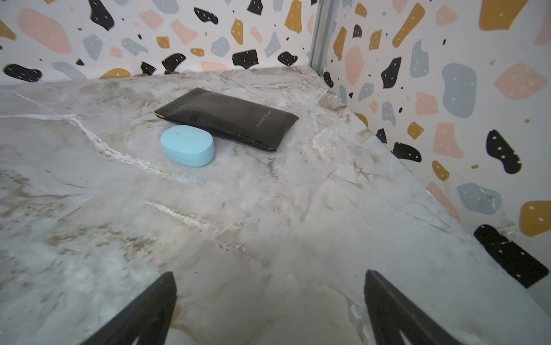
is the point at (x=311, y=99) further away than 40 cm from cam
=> No.
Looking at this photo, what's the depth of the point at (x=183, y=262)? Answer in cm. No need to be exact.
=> The camera sees the point at (x=183, y=262) at a depth of 16 cm.
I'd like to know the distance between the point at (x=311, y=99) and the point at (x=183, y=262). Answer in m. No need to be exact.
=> The Euclidean distance from the point at (x=311, y=99) to the point at (x=183, y=262) measures 0.30 m.
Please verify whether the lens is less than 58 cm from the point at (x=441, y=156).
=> Yes.
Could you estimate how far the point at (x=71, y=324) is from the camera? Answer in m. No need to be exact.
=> The camera sees the point at (x=71, y=324) at a depth of 0.13 m.
